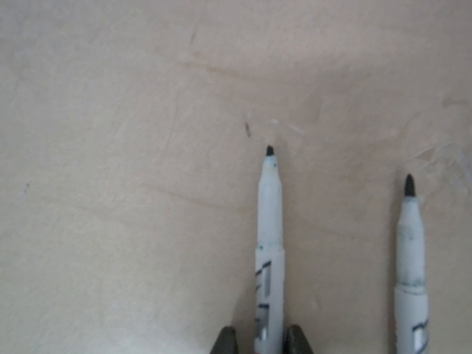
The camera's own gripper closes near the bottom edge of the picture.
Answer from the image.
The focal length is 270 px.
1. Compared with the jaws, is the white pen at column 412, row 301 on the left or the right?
right
